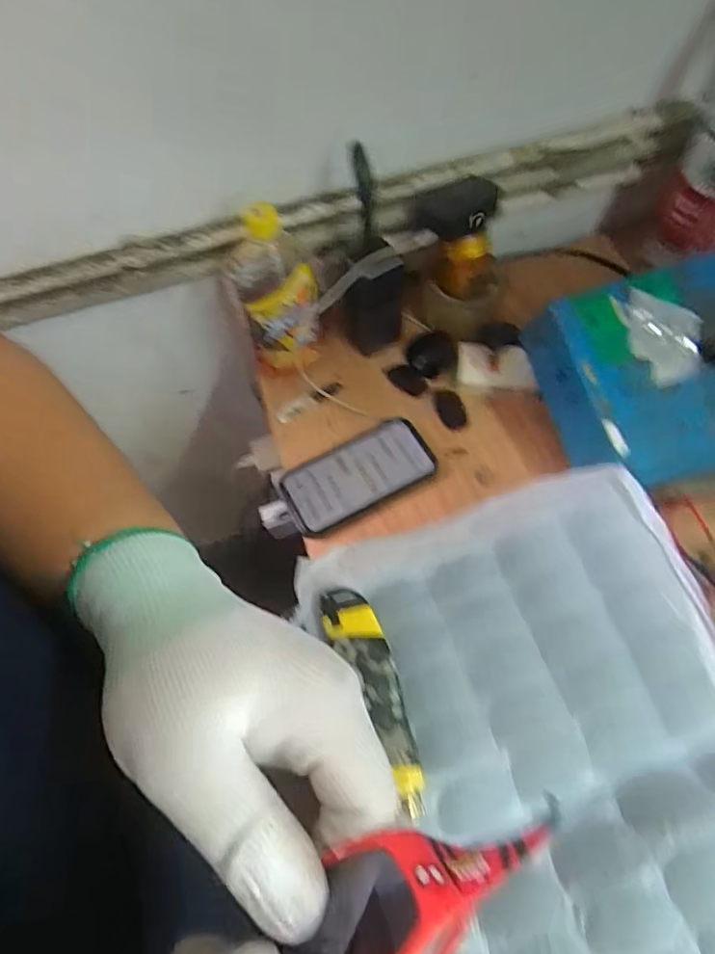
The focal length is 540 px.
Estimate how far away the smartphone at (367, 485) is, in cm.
57.3
